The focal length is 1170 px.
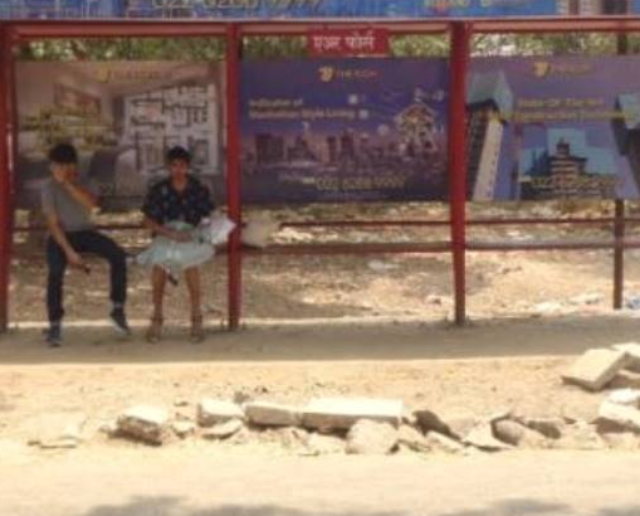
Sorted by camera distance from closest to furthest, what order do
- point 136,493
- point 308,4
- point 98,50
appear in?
point 136,493
point 308,4
point 98,50

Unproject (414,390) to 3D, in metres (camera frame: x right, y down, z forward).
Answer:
(0.64, 0.90, 8.06)

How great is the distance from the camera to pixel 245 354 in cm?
897

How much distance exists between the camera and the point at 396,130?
33.0 ft

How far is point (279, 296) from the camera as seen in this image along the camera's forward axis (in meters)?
13.0

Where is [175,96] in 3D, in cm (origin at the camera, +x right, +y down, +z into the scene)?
(-123, -137, 985)

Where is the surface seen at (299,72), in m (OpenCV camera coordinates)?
(-0.17, -1.60, 9.99)

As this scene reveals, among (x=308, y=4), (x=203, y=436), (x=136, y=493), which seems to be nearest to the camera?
(x=136, y=493)

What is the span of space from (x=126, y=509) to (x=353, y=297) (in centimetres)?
780

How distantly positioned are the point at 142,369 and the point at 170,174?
1.78 m

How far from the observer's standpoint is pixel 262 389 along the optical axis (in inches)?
316

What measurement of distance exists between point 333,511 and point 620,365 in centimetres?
324

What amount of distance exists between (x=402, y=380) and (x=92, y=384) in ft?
7.11

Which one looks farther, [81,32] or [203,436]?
[81,32]

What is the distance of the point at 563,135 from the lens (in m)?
10.1

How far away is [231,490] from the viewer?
5968 millimetres

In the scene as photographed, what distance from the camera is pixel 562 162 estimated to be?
33.0 feet

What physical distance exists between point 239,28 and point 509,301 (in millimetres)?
5398

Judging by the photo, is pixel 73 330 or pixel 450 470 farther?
pixel 73 330

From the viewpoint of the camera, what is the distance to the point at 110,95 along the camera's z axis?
9804 mm

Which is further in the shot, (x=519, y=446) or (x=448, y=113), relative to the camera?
(x=448, y=113)

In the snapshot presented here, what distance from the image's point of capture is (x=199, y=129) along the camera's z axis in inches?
389

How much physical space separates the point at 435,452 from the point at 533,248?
3.73m
